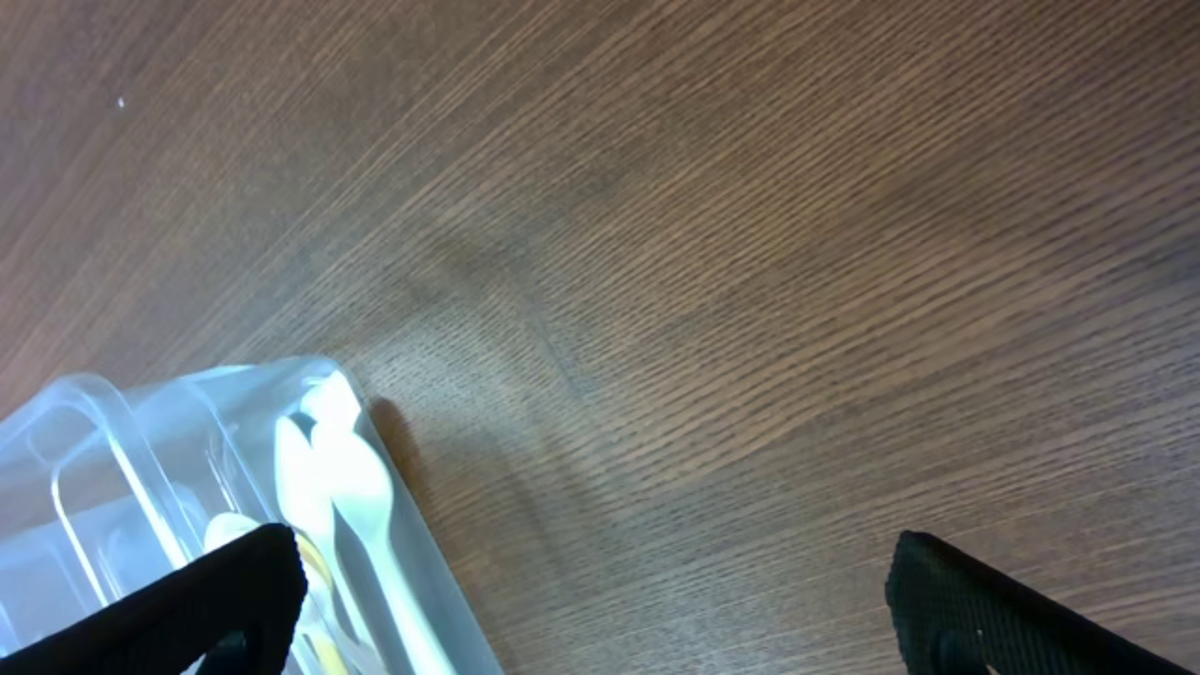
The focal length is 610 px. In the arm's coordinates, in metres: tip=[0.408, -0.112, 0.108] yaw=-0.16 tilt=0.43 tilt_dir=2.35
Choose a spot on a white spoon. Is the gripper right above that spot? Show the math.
White spoon: at (357, 477)
Going straight down, the gripper lands at: (717, 379)
Gap right in the picture ≈ -0.150 m
Gap up in the picture ≈ -0.056 m
Picture right, in the arm's axes = (cos(yaw), sin(yaw)) = (cos(-0.16), sin(-0.16)) = (0.987, -0.159)
Picture up, in the arm's axes = (-sin(yaw), cos(yaw)) = (0.159, 0.987)
Move = gap right × picture right + gap up × picture up = -0.150 × (0.987, -0.159) + (-0.056) × (0.159, 0.987) = (-0.157, -0.031) m
Target = tip + move = (0.408, -0.112) + (-0.157, -0.031) = (0.251, -0.143) m
Distance to move = √((-0.157)² + (-0.031)²) = 0.160 m
Lined up (within 0.02 m)? 0.160 ≥ 0.02, so no
